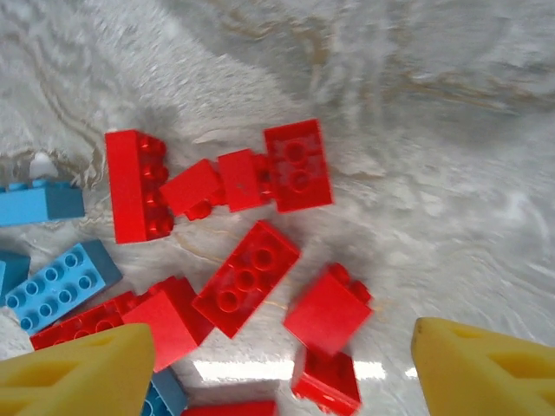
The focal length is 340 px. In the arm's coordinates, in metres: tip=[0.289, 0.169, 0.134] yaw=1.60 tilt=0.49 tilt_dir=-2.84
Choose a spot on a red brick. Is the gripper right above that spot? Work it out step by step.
Red brick: at (329, 310)
Going straight down, the gripper lands at: (308, 269)
Error right in the picture ≈ 0.012 m
Error up in the picture ≈ -0.017 m
Picture right, in the arm's axes = (cos(yaw), sin(yaw)) = (cos(1.60), sin(1.60)) = (-0.029, 1.000)
Picture up, in the arm's axes = (-sin(yaw), cos(yaw)) = (-1.000, -0.029)
Move = error right · picture right + error up · picture up = 0.012 · (-0.029, 1.000) + (-0.017) · (-1.000, -0.029) = (0.017, 0.012) m
Goal = tip + move = (0.289, 0.169) + (0.017, 0.012) = (0.306, 0.181) m
Length of the move = √(0.017² + 0.012²) = 0.021 m
Lined up (within 0.02 m)? 0.021 ≥ 0.02, so no
